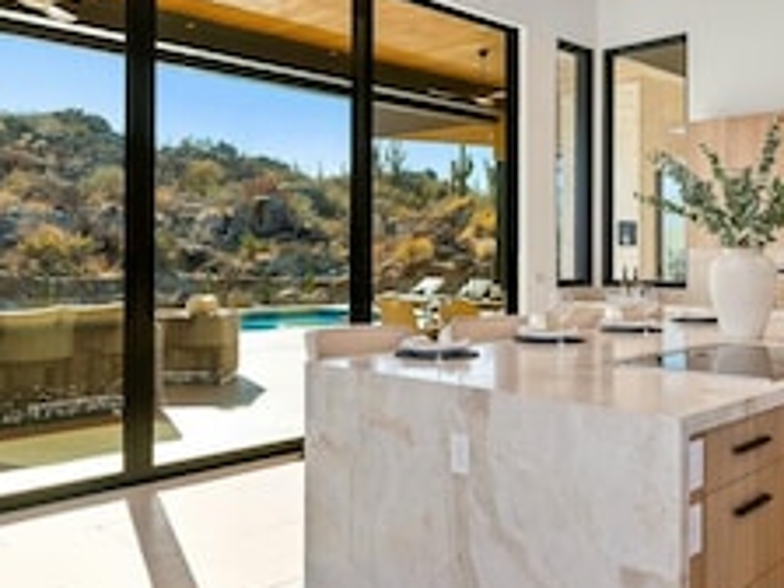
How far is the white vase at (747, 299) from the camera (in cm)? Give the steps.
Edge pixels: (742, 248), (742, 340)
Actual size ≈ 33.6 cm
Size in pixels = 340 - 248 = 92 px
Focal length ≈ 850 px
Distance = focal length · actual size / size in pixels = 850 · 33.6 / 92 = 310.4 cm
